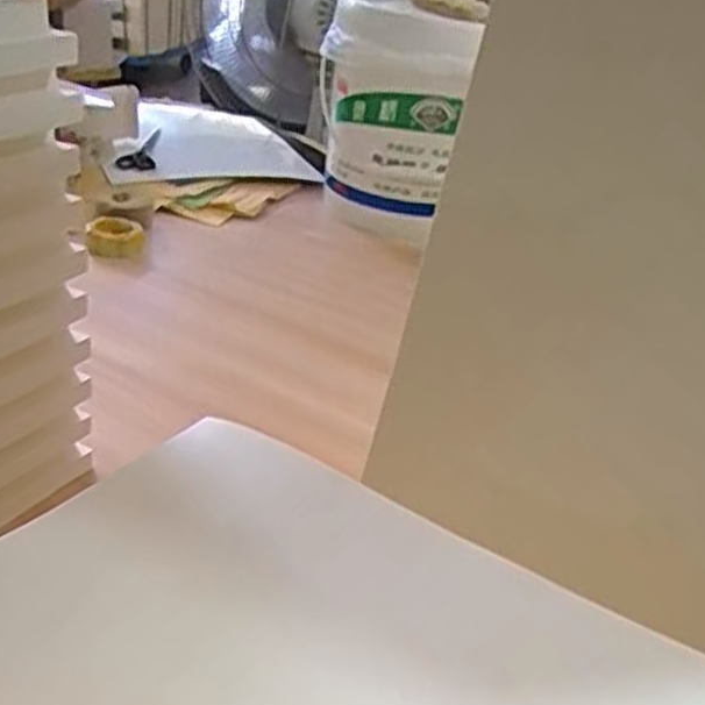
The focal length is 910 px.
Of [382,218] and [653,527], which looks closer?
[653,527]

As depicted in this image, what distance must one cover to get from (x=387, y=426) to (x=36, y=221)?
265mm

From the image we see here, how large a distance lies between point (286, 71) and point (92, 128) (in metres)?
0.512

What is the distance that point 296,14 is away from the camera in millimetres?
1502

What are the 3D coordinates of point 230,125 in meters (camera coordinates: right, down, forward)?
(-0.199, -0.362, 1.492)

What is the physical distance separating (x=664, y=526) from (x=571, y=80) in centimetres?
26.2

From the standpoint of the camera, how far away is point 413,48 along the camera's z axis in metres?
1.098

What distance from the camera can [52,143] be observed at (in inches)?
21.67

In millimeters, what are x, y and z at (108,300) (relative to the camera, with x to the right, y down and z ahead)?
(-242, -52, 890)

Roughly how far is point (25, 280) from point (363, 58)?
0.663m

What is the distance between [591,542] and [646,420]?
0.270 feet

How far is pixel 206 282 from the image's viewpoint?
1.018m

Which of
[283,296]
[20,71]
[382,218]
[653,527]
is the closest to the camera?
[20,71]

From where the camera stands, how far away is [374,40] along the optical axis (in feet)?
3.589

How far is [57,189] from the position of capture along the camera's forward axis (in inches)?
21.93

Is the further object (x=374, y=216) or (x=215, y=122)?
(x=215, y=122)

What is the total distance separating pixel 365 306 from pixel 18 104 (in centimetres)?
57.9

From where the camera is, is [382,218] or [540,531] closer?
[540,531]

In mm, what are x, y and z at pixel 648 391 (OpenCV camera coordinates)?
(171, 25, 572)

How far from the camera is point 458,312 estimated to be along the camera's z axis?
0.591 m

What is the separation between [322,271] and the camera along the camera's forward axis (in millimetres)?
1104

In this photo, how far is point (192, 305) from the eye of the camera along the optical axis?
964 mm

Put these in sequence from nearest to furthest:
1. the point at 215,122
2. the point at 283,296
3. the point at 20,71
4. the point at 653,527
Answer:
the point at 20,71, the point at 653,527, the point at 283,296, the point at 215,122
